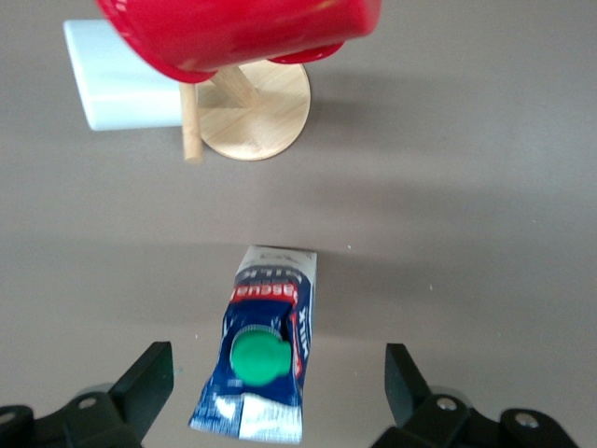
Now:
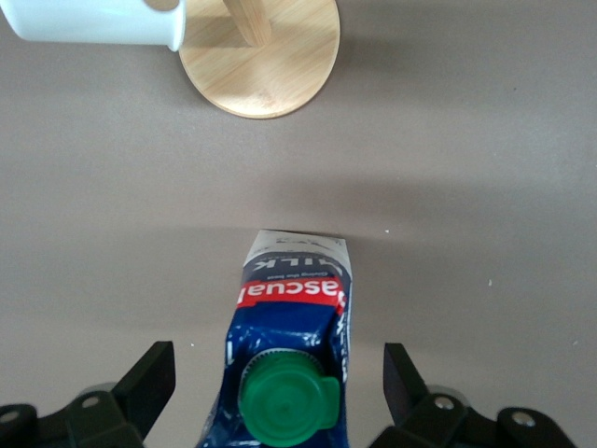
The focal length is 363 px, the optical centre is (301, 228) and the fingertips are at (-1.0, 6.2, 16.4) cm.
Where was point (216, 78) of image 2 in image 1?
[216, 131]
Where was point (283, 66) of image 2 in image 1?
[267, 122]
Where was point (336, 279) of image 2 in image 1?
[293, 285]
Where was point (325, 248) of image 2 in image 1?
[294, 262]
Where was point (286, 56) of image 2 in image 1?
[270, 114]
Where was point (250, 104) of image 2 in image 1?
[242, 150]
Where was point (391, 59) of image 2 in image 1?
[350, 116]
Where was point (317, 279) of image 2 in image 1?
[281, 285]
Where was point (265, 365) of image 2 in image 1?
[247, 334]
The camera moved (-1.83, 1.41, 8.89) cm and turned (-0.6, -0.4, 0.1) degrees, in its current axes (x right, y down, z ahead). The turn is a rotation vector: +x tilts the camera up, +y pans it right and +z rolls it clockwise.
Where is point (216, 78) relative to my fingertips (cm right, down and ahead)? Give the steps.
Match in image 1: (216, 131)
Lens distortion: small
With the camera's turn undone = (216, 131) rotated by (0.6, 0.4, -0.1) degrees = (218, 127)
Disparity in y = 127 - 78 = 49 px
Pixels from centre = 127 - 228 = -101 px
Depth = (focal length · move down - pixels from centre · move ahead) / disparity = (363 · 1.41 - (-101) · 8.89) / 49 = (511.83 - (-897.89)) / 49 = 1409.72 / 49 = 28.8 cm
Right of the camera = (x - centre x) · depth / focal length = (216 - 301) · 28.8 / 363 = -6.7 cm
Down from the camera = (y - centre y) · depth / focal length = (78 - 228) · 28.8 / 363 = -11.9 cm
Offset = (right, down, depth) - fingertips = (-6.7, -11.9, 28.8) - (-1.0, 6.2, 16.4) = (-5.7, -18.1, 12.4) cm
Between the fingers? no
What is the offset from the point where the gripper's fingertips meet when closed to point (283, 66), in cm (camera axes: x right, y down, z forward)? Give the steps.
Match in image 1: (267, 122)
Lens distortion: small
With the camera's turn undone = (267, 122) rotated by (0.6, 0.4, -0.1) degrees = (269, 118)
Disparity in y = 118 - 66 = 52 px
Pixels from centre = 118 - 228 = -110 px
Depth = (focal length · move down - pixels from centre · move ahead) / disparity = (363 · 1.41 - (-110) · 8.89) / 52 = (511.83 - (-977.9)) / 52 = 1489.73 / 52 = 28.6 cm
Right of the camera = (x - centre x) · depth / focal length = (283 - 301) · 28.6 / 363 = -1.4 cm
Down from the camera = (y - centre y) · depth / focal length = (66 - 228) · 28.6 / 363 = -12.8 cm
Offset = (right, down, depth) - fingertips = (-1.4, -12.8, 28.6) - (-1.0, 6.2, 16.4) = (-0.4, -19.0, 12.2) cm
Between the fingers? no
